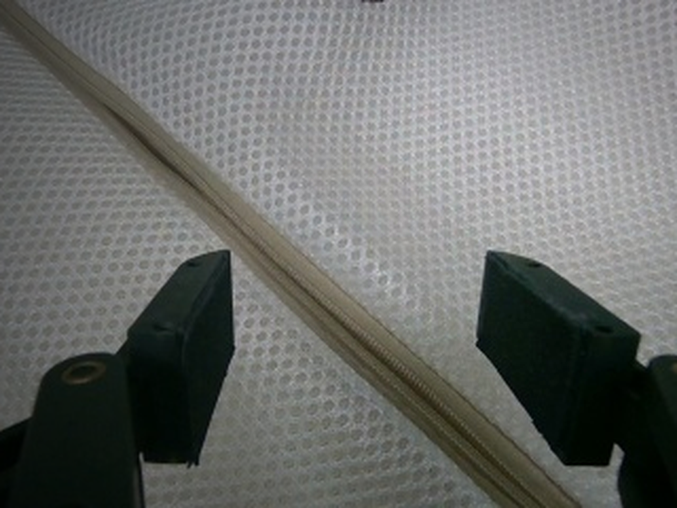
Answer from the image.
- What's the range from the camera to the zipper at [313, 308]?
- Roughly 13.9 centimeters from the viewpoint.
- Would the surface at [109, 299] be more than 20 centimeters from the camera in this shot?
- No
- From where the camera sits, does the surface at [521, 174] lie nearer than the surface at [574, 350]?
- No
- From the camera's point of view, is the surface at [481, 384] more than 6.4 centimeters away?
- Yes
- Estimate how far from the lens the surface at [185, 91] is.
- Its depth is about 15.2 centimeters.
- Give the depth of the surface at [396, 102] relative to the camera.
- It's 16.3 centimeters away.
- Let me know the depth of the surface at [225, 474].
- About 12.7 centimeters from the camera.
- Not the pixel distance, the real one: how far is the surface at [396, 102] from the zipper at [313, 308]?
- Close to 7.9 centimeters.
